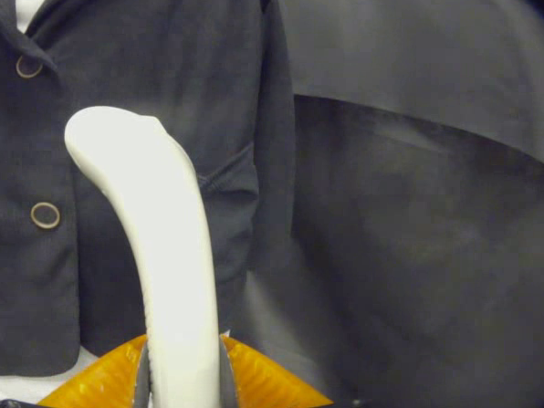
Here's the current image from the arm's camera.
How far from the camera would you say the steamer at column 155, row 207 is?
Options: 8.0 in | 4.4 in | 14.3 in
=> 4.4 in
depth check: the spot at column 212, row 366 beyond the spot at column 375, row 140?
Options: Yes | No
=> No
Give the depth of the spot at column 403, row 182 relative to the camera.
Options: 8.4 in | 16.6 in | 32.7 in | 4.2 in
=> 16.6 in
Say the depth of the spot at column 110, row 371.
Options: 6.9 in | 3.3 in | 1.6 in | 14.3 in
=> 3.3 in
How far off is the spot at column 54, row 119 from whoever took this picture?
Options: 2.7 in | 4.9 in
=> 4.9 in
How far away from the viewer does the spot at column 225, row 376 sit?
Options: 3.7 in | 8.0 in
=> 3.7 in
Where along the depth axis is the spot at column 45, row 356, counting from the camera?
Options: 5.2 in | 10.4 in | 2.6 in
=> 5.2 in
